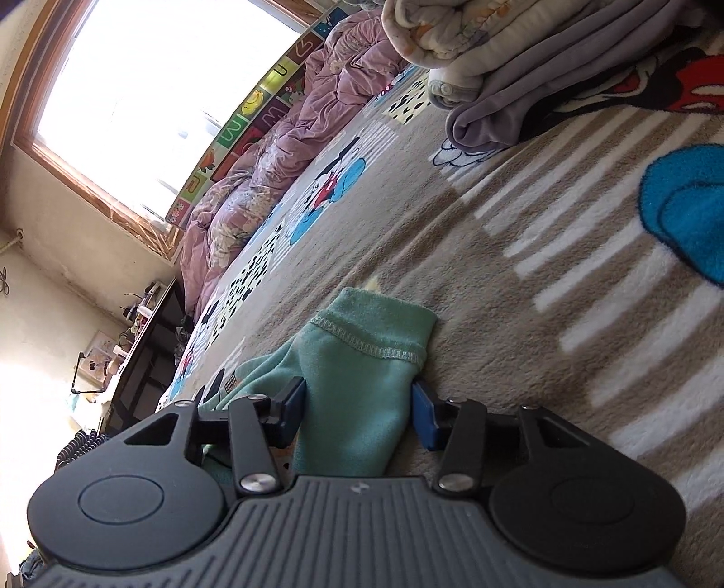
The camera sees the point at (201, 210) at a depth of 141.1 centimeters.
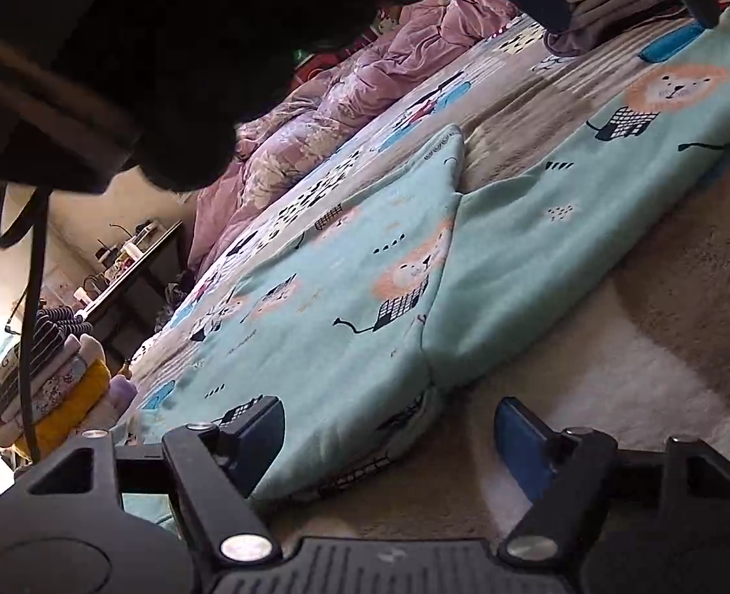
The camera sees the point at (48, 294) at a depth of 192.7 centimeters.
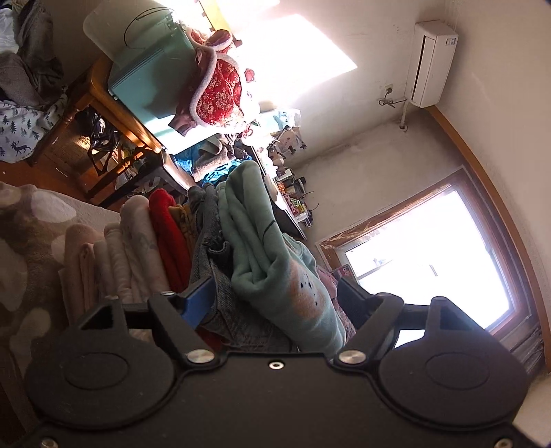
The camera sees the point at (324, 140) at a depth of 211.7 centimeters.
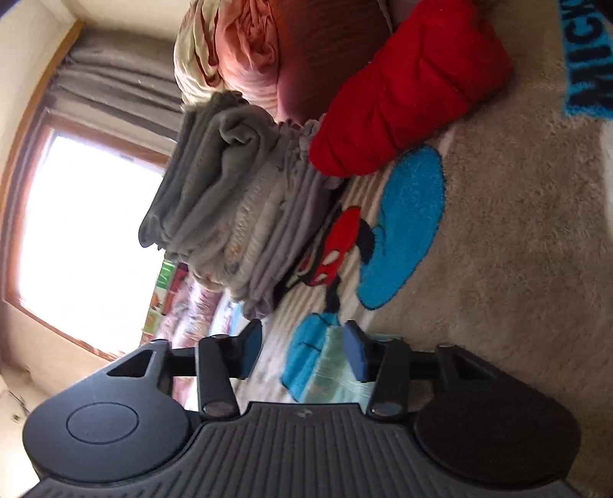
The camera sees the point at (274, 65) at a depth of 31.8 centimeters.
